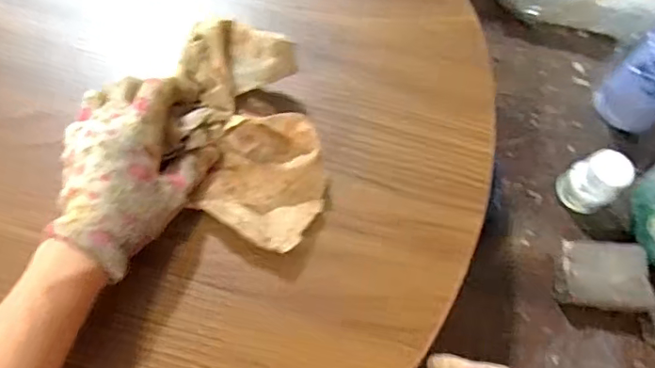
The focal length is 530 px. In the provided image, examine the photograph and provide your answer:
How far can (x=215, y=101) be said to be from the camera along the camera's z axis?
0.364m

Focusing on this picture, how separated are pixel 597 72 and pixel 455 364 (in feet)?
1.264

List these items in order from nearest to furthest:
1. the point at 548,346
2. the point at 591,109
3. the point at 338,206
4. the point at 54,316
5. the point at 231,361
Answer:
the point at 54,316 → the point at 231,361 → the point at 338,206 → the point at 548,346 → the point at 591,109

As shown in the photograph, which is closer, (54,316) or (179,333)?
(54,316)

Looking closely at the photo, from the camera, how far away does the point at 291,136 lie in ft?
1.195

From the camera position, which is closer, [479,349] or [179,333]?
[179,333]

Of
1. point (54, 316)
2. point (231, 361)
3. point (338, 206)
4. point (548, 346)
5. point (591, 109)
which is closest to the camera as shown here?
point (54, 316)

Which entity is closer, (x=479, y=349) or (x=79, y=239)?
(x=79, y=239)

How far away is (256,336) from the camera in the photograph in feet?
1.123

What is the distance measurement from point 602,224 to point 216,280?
372mm

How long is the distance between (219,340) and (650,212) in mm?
379

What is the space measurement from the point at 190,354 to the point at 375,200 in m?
0.168

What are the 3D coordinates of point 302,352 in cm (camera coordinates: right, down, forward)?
(-1.8, 11.2, 34.1)

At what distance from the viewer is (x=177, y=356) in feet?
1.083

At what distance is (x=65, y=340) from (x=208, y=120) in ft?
0.558

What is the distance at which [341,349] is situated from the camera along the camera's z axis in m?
0.344

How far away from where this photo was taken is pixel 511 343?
18.33 inches

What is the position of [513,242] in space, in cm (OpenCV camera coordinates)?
(16.3, 5.5, 50.1)

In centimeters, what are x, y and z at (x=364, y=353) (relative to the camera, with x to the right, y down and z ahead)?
(2.2, 11.1, 34.4)

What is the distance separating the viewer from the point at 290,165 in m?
0.366

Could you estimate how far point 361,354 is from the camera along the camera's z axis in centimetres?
34.3

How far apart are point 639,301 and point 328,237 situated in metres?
0.277

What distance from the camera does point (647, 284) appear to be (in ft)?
1.556
